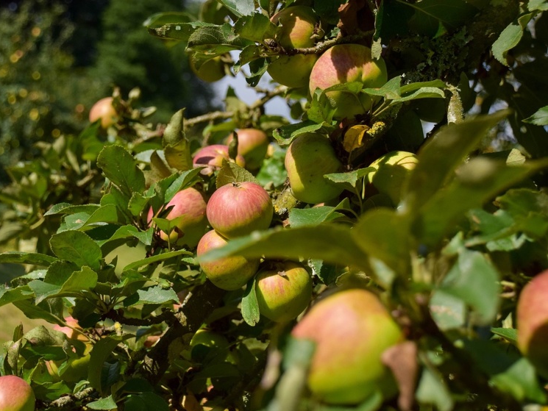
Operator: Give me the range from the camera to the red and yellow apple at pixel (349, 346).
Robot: 0.525 m
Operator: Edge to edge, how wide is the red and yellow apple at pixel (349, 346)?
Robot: 0.069 m
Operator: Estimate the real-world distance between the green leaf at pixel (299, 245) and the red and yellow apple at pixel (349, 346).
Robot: 0.068 m
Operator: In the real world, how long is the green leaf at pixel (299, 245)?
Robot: 0.099 m
